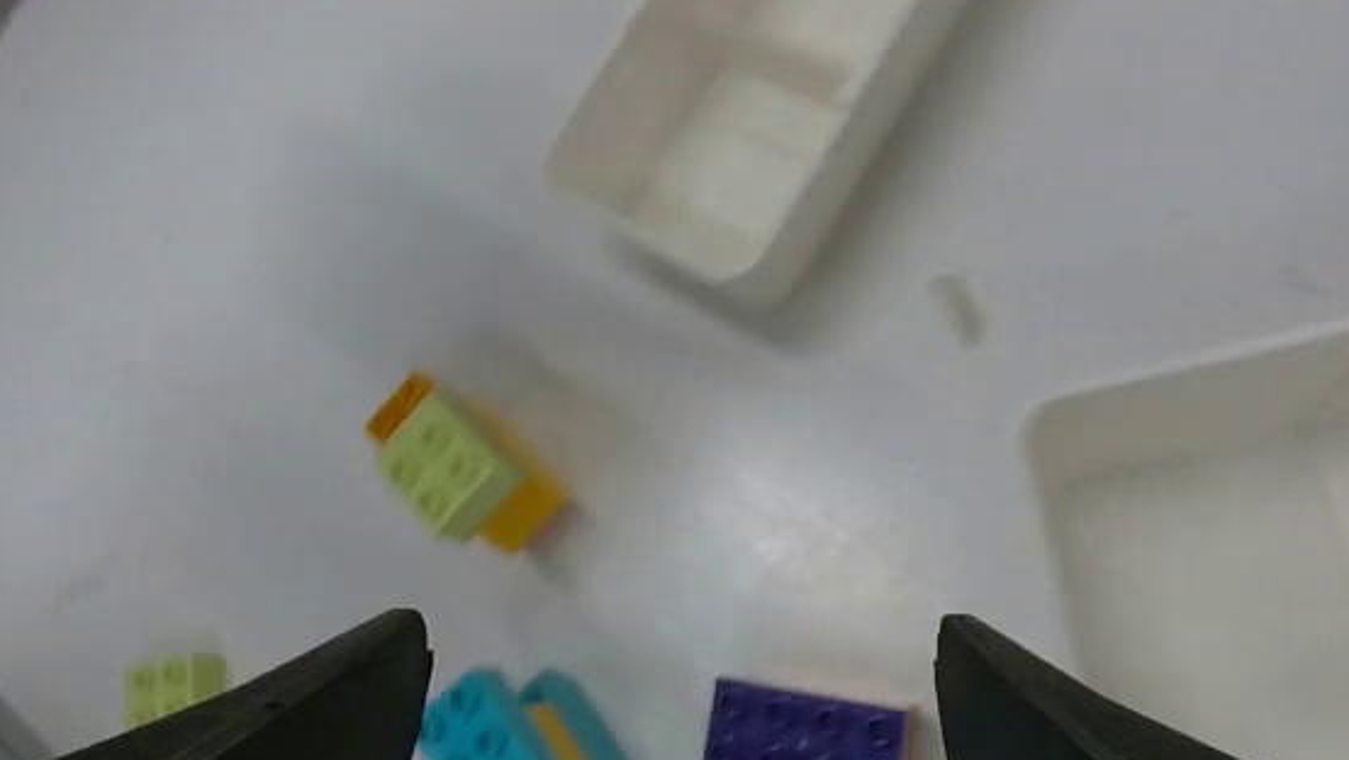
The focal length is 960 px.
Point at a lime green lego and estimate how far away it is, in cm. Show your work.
Location: (441, 466)
Endpoints: (401, 424), (489, 512)
Span in the image = sqrt((489 - 401)^2 + (512 - 424)^2) = 124 px
Physical span: about 4.4 cm
Depth = focal length * physical span / span in the image = 960 * 4.4 / 124 = 34.1 cm
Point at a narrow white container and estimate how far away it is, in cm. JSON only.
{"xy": [773, 54], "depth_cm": 39.1}
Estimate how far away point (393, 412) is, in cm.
35.5
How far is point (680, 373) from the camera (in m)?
0.39
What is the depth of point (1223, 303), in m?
0.34
